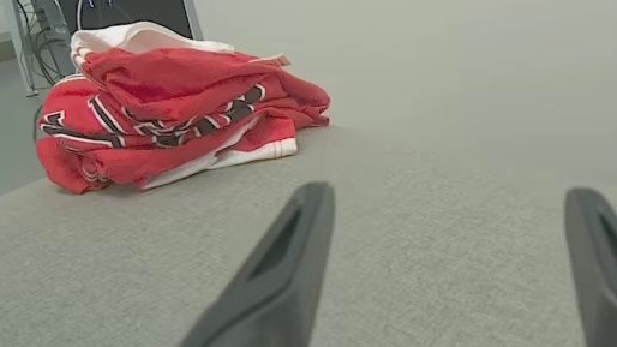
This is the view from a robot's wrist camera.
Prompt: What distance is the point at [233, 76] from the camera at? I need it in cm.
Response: about 47.6 centimetres

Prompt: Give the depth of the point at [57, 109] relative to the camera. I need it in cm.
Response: about 47.3 centimetres

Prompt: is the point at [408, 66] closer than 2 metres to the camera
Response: yes

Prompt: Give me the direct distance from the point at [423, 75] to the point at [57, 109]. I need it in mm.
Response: about 474 millimetres

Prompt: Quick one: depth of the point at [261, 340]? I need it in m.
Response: about 0.080 metres

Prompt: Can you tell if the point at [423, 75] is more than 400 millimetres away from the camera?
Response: yes

